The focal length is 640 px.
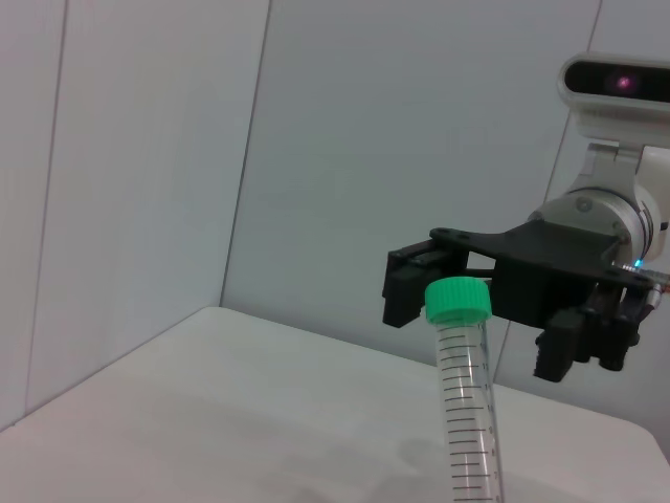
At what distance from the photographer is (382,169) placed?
32.75 inches

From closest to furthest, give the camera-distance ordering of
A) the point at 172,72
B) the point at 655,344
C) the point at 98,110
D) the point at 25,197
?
the point at 25,197 < the point at 98,110 < the point at 172,72 < the point at 655,344

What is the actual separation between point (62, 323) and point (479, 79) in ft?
1.798

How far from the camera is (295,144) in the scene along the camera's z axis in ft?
2.789

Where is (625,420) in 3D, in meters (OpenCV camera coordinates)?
(0.383, 0.214, 0.829)

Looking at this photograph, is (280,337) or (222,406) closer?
(222,406)

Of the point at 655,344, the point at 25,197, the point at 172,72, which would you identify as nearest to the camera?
the point at 25,197

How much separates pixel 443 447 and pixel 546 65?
1.513 feet

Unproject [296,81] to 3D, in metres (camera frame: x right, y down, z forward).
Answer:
(-0.040, -0.226, 0.834)

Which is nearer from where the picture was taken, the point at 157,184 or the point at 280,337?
the point at 157,184

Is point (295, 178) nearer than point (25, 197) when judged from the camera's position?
No

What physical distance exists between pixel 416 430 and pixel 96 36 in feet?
1.550

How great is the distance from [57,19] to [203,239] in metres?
0.380

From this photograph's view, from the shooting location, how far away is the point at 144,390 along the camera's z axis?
62.4 centimetres

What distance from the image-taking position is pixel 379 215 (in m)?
0.844

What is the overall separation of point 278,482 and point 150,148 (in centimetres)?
33.1

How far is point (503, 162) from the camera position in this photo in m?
0.799

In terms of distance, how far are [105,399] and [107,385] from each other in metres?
0.028

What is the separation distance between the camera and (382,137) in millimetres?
824

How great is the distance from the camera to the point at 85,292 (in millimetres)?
578

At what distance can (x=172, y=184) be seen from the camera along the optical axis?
2.240 ft

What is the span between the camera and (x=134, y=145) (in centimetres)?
59.3

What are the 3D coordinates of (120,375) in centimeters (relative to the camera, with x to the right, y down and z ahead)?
(-20.6, 12.2, 64.2)
